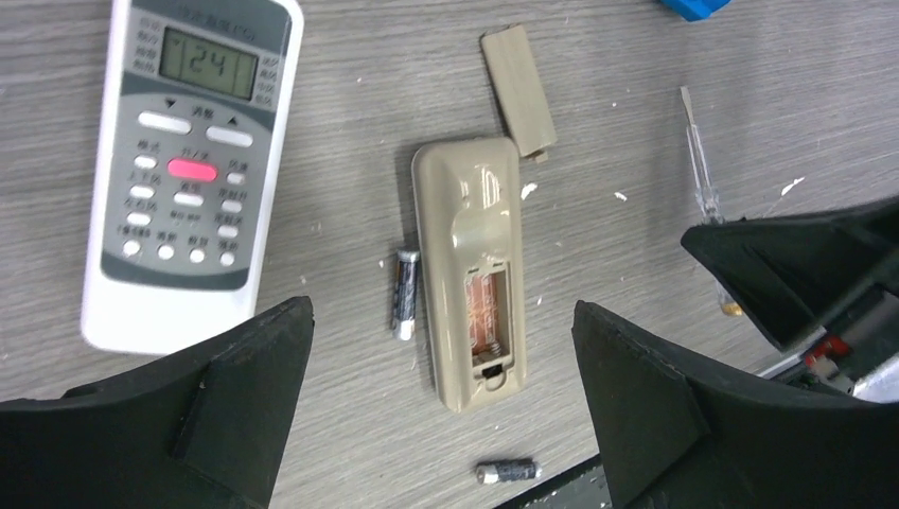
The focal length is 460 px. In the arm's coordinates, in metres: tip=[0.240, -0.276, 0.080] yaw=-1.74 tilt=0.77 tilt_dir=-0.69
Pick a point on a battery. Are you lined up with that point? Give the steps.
Battery: pixel (407, 257)
Going straight down, the gripper lands at: (376, 266)
Error right in the image: about 0.011 m
Error up in the image: about 0.005 m
Image right, in the arm's axes = (cos(yaw), sin(yaw)) = (cos(-1.74), sin(-1.74)) = (-0.168, -0.986)
Image up, in the arm's axes = (-sin(yaw), cos(yaw)) = (0.986, -0.168)
Move = error right * image right + error up * image up = 0.011 * (-0.168, -0.986) + 0.005 * (0.986, -0.168) = (0.003, -0.012) m
New position = tip + move = (0.240, -0.276) + (0.003, -0.012) = (0.243, -0.288) m
Distance to move = sqrt(0.003^2 + (-0.012)^2) = 0.012 m
Lined up (within 0.02 m)? 0.012 < 0.02, so yes
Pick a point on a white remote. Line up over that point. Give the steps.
White remote: pixel (204, 53)
Going straight down, the gripper lands at: (376, 266)
Error right in the image: about -0.061 m
Error up in the image: about 0.081 m
Image right, in the arm's axes = (cos(yaw), sin(yaw)) = (cos(-1.74), sin(-1.74)) = (-0.168, -0.986)
Image up, in the arm's axes = (-sin(yaw), cos(yaw)) = (0.986, -0.168)
Move = error right * image right + error up * image up = -0.061 * (-0.168, -0.986) + 0.081 * (0.986, -0.168) = (0.090, 0.047) m
New position = tip + move = (0.240, -0.276) + (0.090, 0.047) = (0.330, -0.229) m
Distance to move = sqrt(0.090^2 + 0.047^2) = 0.102 m
Lined up to begin with (within 0.02 m)? 0.102 >= 0.02, so no
